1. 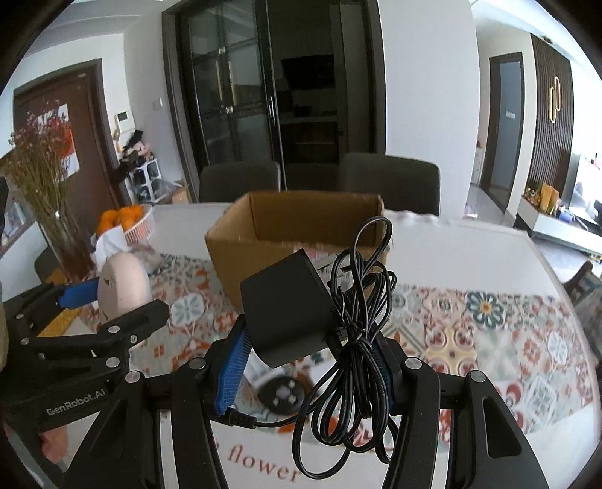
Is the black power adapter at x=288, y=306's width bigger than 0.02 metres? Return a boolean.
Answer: True
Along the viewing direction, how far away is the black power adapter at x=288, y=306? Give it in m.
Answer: 0.106 metres.
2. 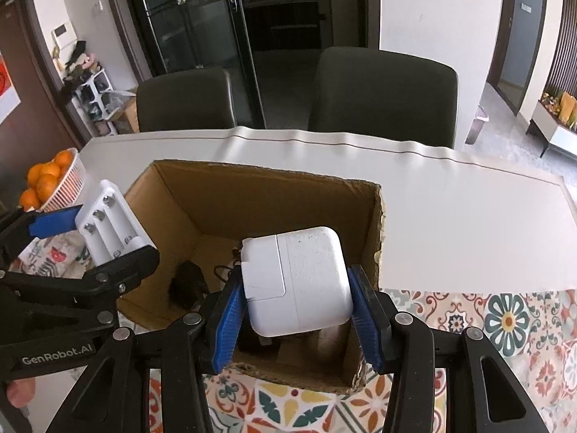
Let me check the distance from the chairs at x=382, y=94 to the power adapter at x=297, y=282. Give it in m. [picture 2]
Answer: 0.586 metres.
